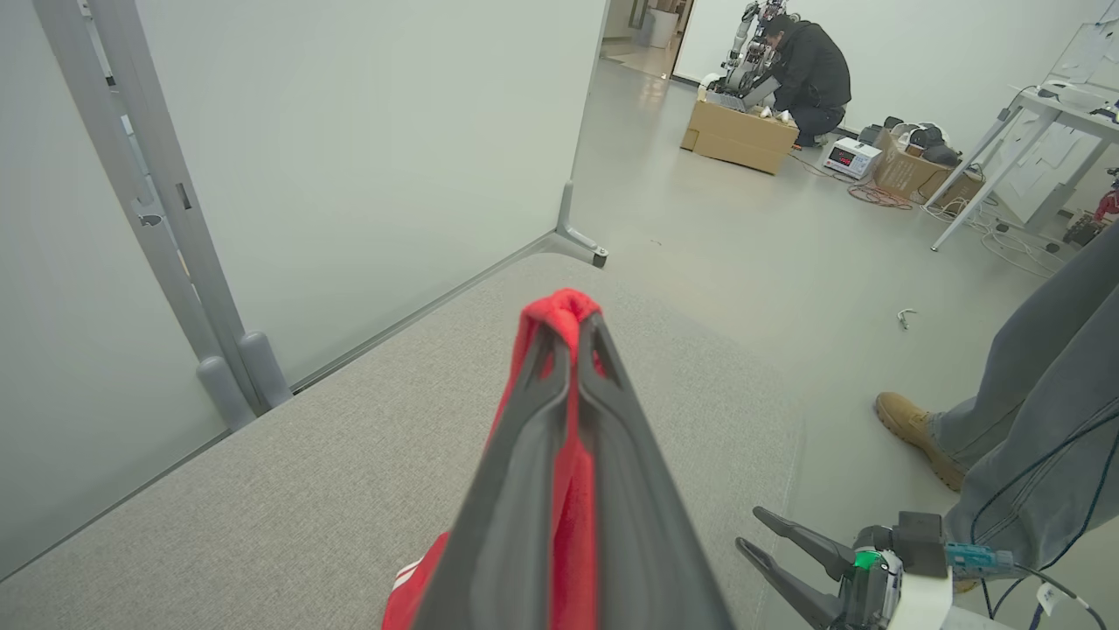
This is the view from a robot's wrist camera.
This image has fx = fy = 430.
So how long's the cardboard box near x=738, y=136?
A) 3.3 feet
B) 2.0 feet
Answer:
B)
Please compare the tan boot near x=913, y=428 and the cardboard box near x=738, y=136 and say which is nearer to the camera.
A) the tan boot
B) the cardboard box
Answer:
A)
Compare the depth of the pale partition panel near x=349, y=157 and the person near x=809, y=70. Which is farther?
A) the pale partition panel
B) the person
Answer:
B)
